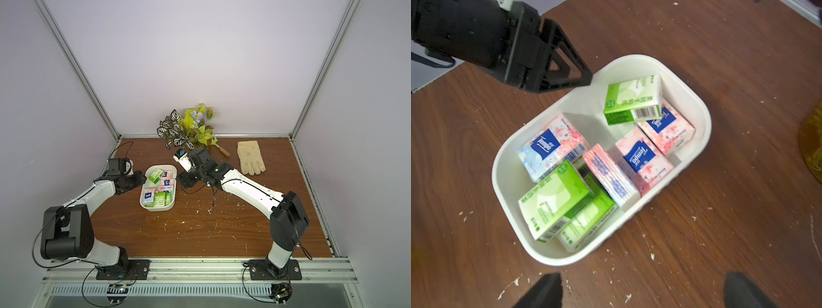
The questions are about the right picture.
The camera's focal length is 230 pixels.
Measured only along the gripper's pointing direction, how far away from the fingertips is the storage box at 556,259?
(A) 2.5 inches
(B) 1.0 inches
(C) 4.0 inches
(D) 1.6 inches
C
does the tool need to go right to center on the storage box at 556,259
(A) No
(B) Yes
A
